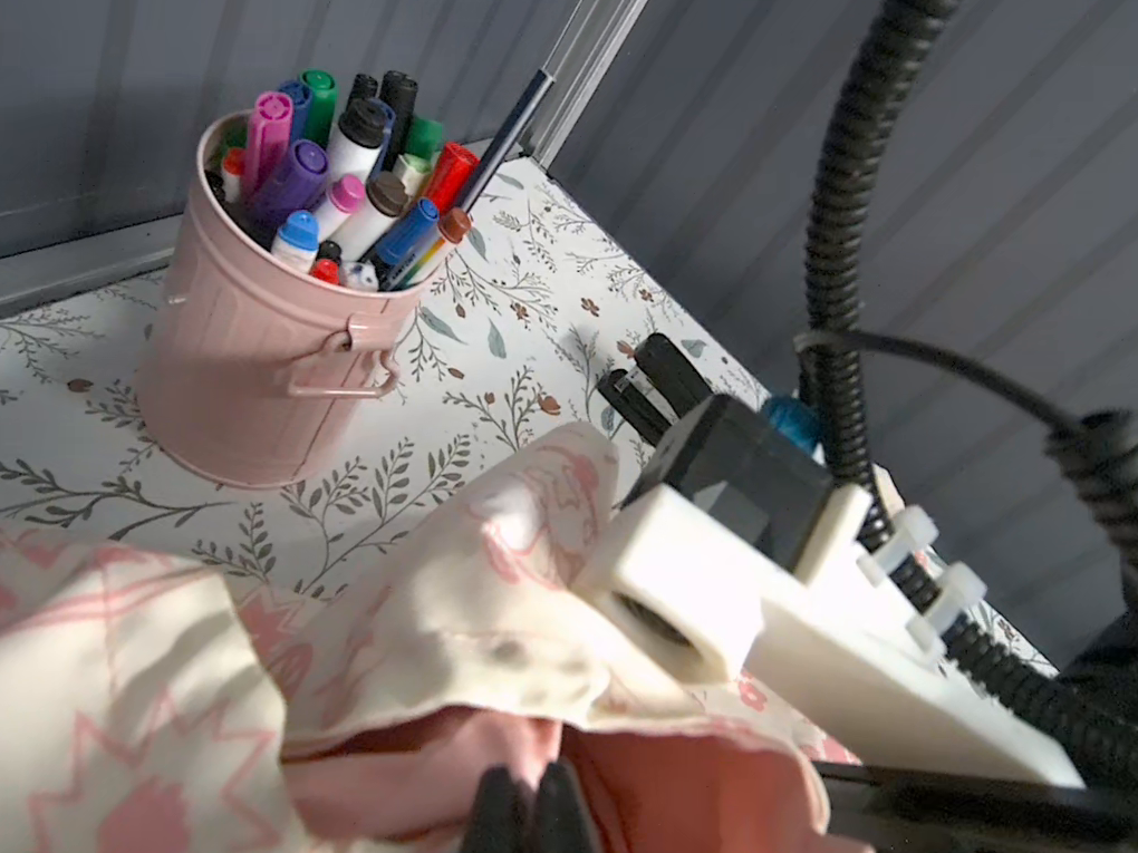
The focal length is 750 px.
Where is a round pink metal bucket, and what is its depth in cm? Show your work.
Location: (272, 347)
Endpoints: (165, 281), (396, 342)
Apparent span = sqrt((396 - 165)^2 + (342 - 281)^2) = 239 px
Actual span ≈ 8.7 cm
Depth = focal length * actual span / apparent span = 750 * 8.7 / 239 = 27.3 cm
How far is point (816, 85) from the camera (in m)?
0.578
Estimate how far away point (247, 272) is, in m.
0.247
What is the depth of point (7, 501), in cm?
26.5
